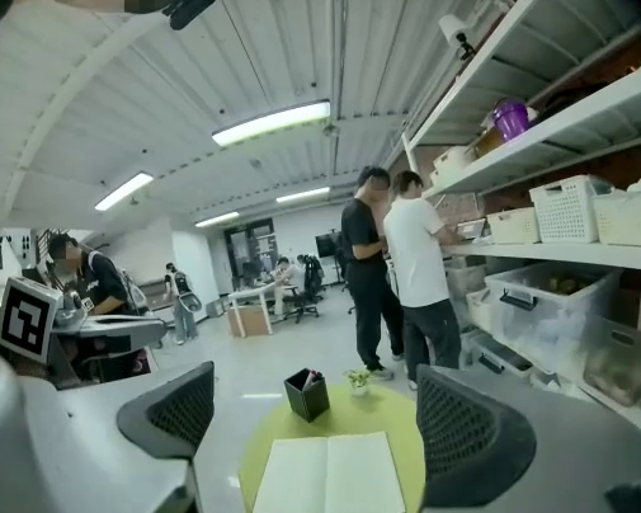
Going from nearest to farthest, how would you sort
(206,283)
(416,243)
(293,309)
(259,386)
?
(416,243)
(259,386)
(293,309)
(206,283)

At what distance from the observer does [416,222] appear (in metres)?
0.991

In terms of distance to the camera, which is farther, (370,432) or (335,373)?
(335,373)

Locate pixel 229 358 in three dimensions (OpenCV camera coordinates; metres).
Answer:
(-1.224, 1.355, 2.190)

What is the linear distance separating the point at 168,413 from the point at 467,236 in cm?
171.6

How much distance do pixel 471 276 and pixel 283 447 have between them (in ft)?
4.223

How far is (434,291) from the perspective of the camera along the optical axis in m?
0.971

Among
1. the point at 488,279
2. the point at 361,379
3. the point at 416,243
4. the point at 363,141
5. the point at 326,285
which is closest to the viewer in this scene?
the point at 361,379

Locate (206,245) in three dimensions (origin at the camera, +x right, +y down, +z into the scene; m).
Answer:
(-3.409, -0.370, 5.221)

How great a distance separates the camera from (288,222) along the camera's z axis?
5308 millimetres

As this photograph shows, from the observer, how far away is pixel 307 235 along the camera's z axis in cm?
536.5

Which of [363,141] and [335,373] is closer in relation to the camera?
[335,373]

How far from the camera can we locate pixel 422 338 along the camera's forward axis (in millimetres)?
1178

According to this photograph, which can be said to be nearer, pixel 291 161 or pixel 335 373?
pixel 335 373

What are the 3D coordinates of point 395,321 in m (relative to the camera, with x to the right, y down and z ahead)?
(0.669, 0.570, 1.578)

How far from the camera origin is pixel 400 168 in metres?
3.126

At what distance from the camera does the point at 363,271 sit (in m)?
1.343

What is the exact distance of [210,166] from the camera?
2.781m

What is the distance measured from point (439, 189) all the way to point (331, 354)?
74.76 inches

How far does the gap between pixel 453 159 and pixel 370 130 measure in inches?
88.00

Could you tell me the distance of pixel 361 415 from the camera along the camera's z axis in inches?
17.12

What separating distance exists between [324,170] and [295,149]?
1266 millimetres

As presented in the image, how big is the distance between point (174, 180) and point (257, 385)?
343.9 centimetres
